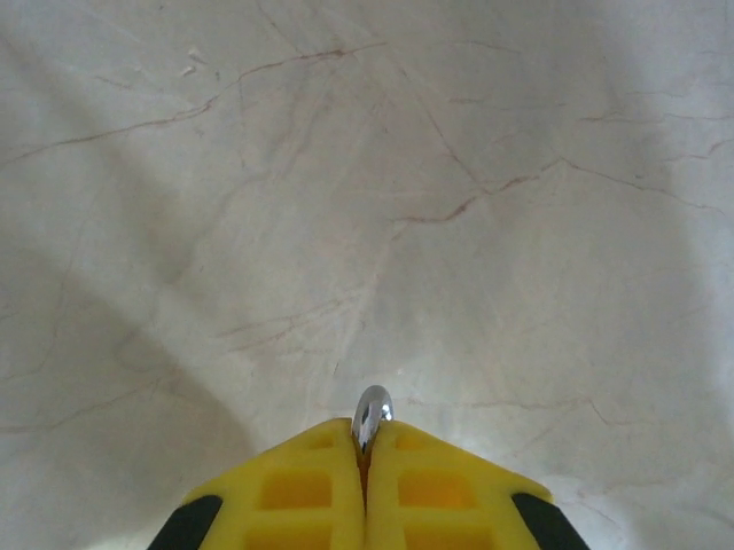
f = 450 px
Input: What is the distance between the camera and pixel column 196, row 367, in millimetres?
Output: Approx. 101 mm.
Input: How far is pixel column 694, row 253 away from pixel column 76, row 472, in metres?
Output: Approx. 0.227 m.
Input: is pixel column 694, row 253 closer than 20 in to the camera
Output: Yes.
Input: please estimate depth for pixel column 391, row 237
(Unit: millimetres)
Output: Approx. 122 mm.
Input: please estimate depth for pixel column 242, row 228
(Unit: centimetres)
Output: Approx. 10.4 cm.
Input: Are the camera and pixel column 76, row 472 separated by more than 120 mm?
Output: No.
